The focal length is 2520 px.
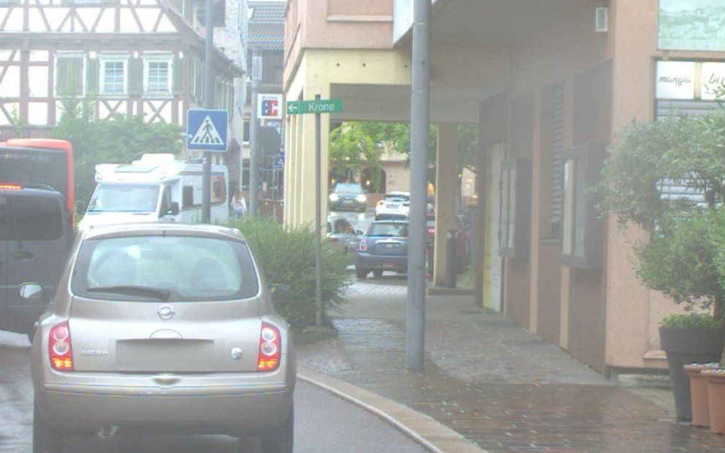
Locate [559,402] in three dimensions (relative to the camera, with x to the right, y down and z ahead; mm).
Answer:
(1675, 1487, 21515)

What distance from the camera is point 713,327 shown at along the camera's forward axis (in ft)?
64.9

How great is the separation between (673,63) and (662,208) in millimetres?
4452

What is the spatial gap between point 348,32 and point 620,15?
893cm

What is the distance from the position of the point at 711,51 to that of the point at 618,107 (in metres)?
4.89

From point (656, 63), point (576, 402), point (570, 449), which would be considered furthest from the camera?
point (656, 63)

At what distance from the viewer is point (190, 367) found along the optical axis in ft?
49.8

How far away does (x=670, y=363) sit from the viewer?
23.6 meters

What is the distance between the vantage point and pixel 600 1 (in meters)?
25.8

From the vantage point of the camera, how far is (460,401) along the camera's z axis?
70.1 feet

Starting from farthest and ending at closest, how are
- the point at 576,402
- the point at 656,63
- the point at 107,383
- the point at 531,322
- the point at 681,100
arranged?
the point at 531,322, the point at 656,63, the point at 576,402, the point at 681,100, the point at 107,383

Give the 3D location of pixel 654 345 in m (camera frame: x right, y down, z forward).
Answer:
(2.72, 1.10, 23.57)

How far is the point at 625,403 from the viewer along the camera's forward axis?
21564 mm

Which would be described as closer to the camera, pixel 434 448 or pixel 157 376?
pixel 157 376

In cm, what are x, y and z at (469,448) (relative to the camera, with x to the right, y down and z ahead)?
(71, 146, 1671)

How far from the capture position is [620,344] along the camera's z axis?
24.4 m

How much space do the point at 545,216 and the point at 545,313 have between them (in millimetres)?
1205

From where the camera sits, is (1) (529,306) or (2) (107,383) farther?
(1) (529,306)

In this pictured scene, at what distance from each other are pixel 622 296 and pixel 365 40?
9.16m

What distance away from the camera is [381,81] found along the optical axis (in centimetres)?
3274

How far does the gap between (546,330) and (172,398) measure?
51.6 feet

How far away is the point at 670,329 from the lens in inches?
929

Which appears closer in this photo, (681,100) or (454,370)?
(681,100)
